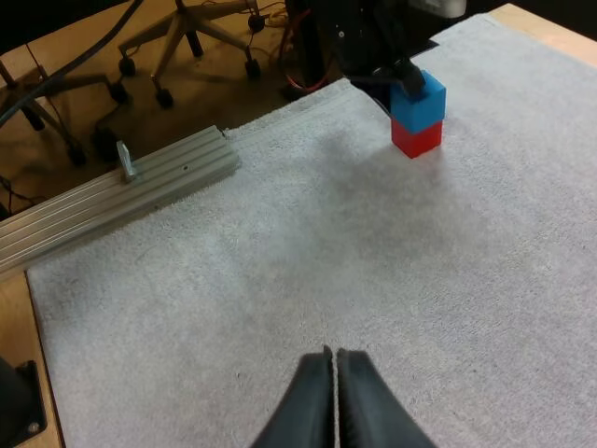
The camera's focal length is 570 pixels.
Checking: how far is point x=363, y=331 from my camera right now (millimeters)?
It's 470mm away.
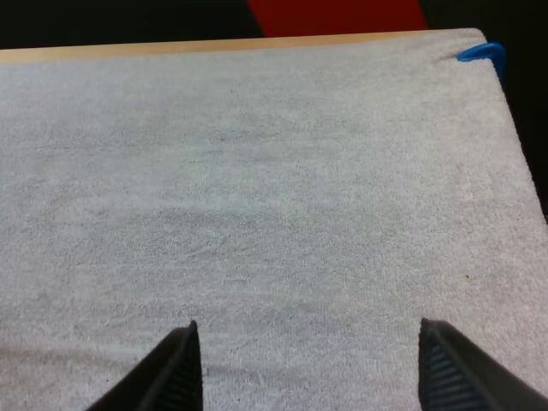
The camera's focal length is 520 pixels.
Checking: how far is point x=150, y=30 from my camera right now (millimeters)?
It's 989mm away.
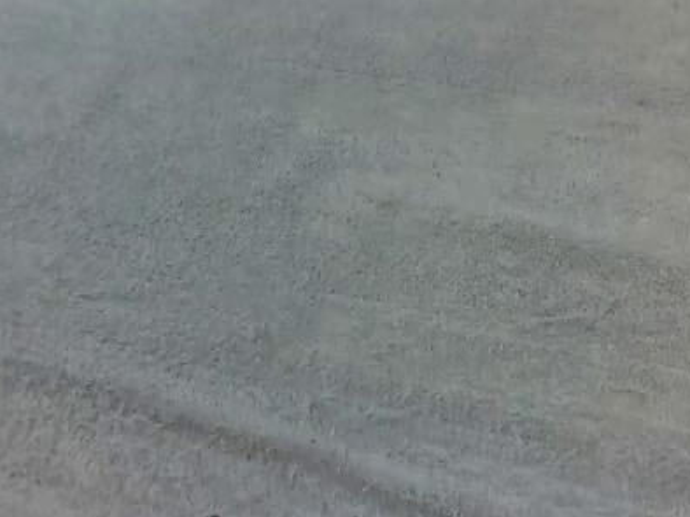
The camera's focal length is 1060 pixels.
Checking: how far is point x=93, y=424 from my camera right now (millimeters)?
It's 436mm away.
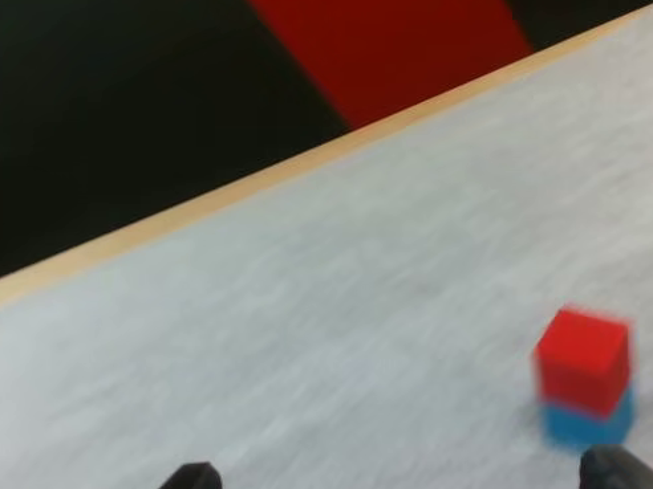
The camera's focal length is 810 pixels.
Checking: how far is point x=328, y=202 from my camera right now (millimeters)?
It's 725mm away.
